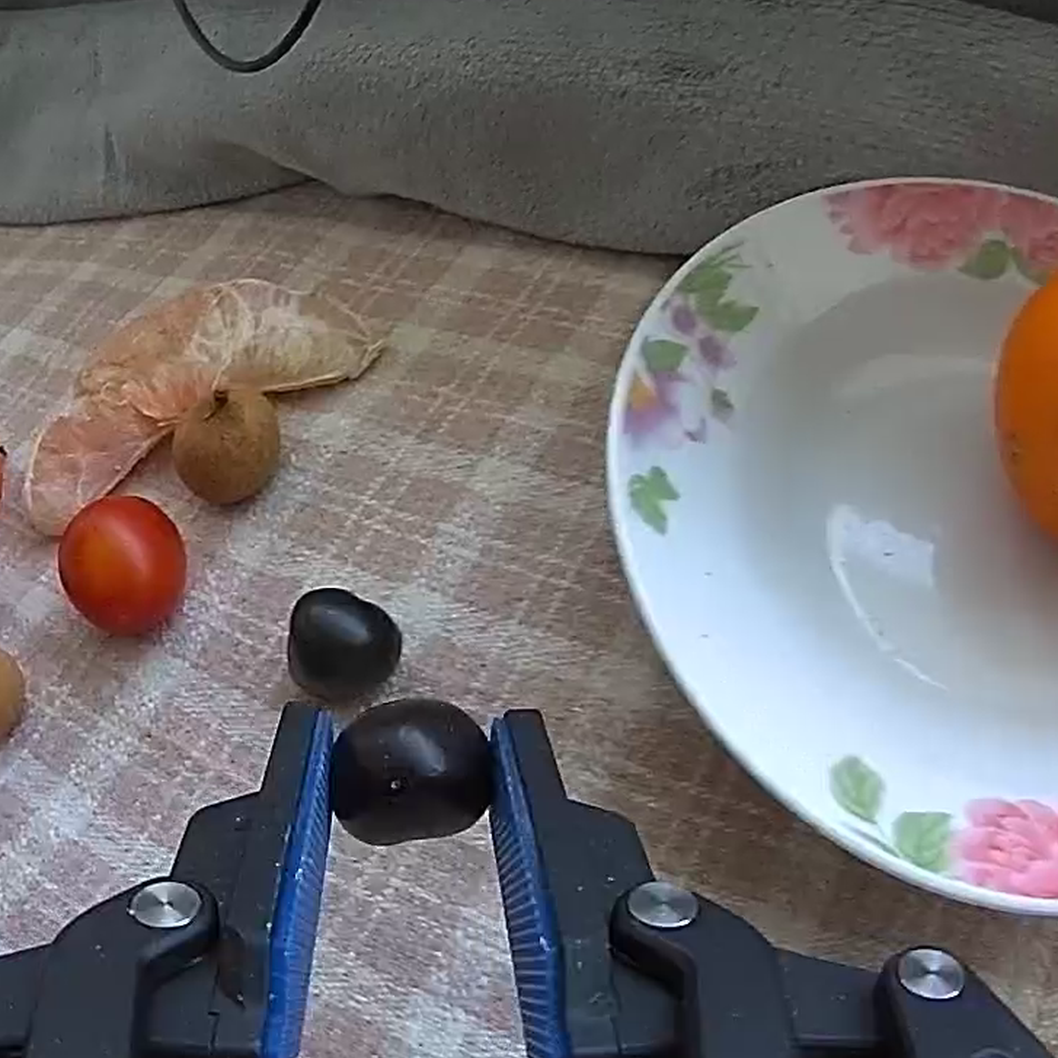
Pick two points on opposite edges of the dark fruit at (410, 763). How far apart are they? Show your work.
Physical span: about 1.9 cm
Edges: (410, 699), (410, 840)
Span in pixels = 840 - 699 = 141 px
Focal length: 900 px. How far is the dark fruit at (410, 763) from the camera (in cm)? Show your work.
Distance = focal length * physical span / span in pixels = 900 * 1.9 / 141 = 12.1 cm
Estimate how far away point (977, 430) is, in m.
0.18
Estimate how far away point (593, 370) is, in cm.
22.6
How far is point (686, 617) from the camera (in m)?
0.15
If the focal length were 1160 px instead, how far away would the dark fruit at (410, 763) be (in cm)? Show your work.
Distance = focal length * physical span / span in pixels = 1160 * 1.9 / 141 = 15.6 cm
